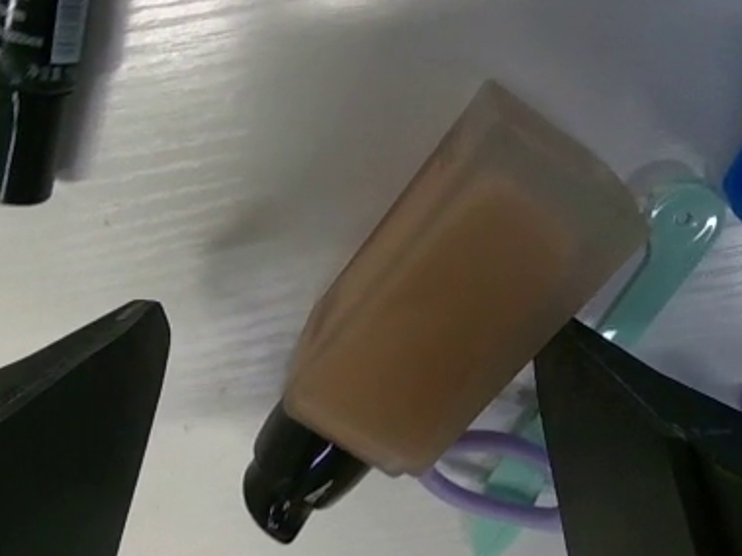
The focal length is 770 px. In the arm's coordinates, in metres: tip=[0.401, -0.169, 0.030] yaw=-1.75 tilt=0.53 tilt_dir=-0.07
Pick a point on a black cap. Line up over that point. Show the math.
Black cap: at (16, 122)
Going straight down, the gripper lands at: (344, 324)
Error right in the image ~ -0.060 m
Error up in the image ~ 0.039 m
Image right, in the arm's axes = (cos(yaw), sin(yaw)) = (cos(-1.75), sin(-1.75)) = (-0.178, -0.984)
Image up, in the arm's axes = (-sin(yaw), cos(yaw)) = (0.984, -0.178)
Move = error right * image right + error up * image up = -0.060 * (-0.178, -0.984) + 0.039 * (0.984, -0.178) = (0.049, 0.052) m
New position = tip + move = (0.401, -0.169) + (0.049, 0.052) = (0.450, -0.117) m
Distance to move = sqrt(0.049**2 + 0.052**2) = 0.071 m
Lined up to begin with (within 0.02 m)? 0.071 >= 0.02, so no
